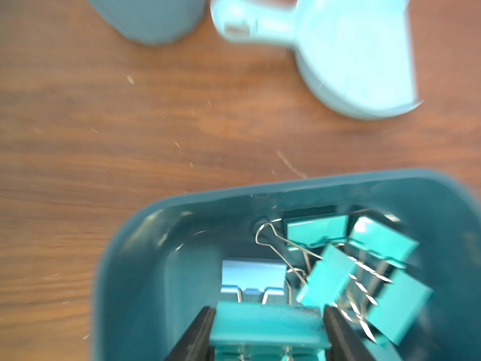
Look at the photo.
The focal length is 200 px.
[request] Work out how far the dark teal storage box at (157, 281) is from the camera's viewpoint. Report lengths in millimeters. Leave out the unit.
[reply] 152
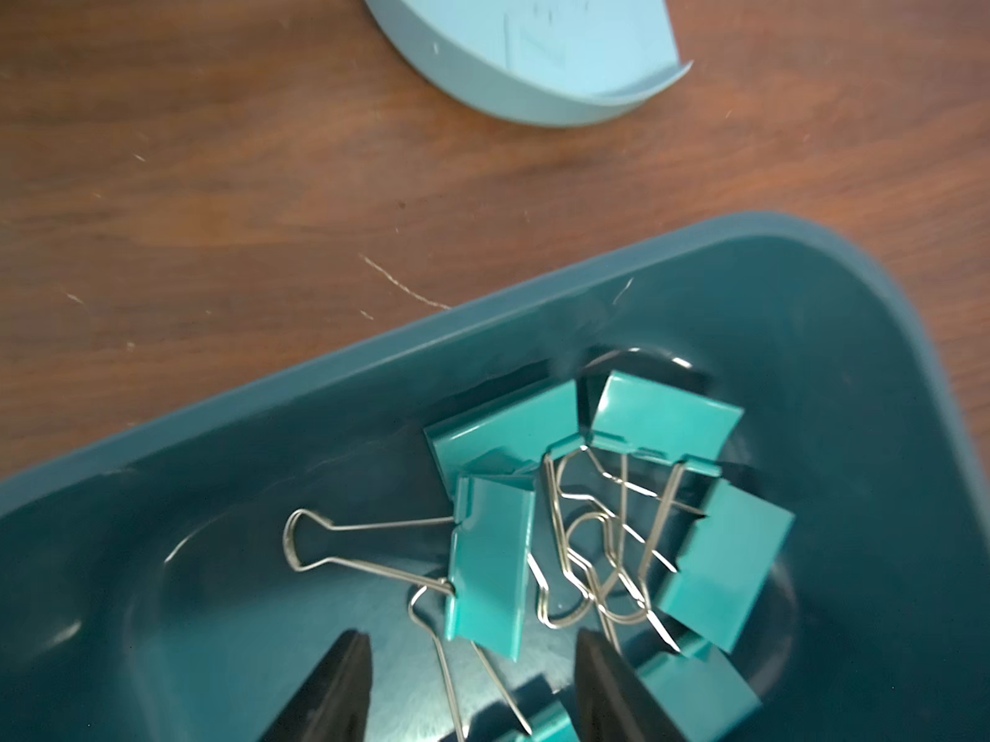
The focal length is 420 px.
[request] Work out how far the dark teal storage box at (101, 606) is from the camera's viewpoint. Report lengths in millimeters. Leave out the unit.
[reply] 112
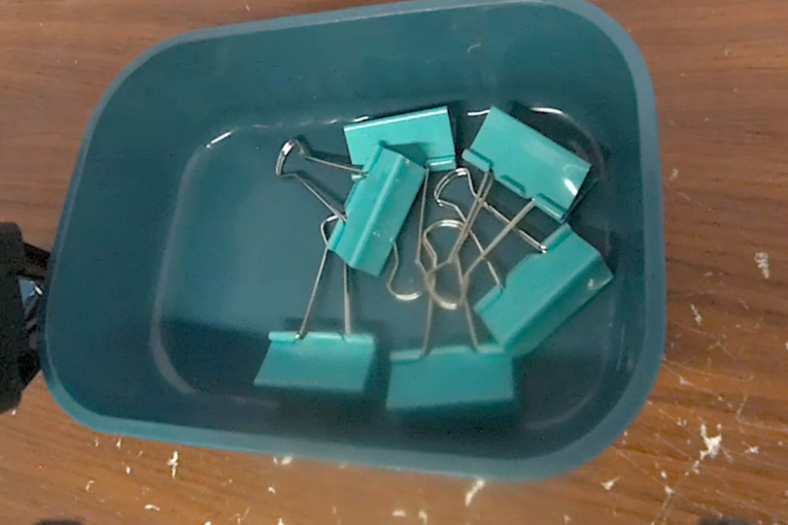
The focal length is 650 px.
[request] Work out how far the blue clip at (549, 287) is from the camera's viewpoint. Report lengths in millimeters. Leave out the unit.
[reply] 260
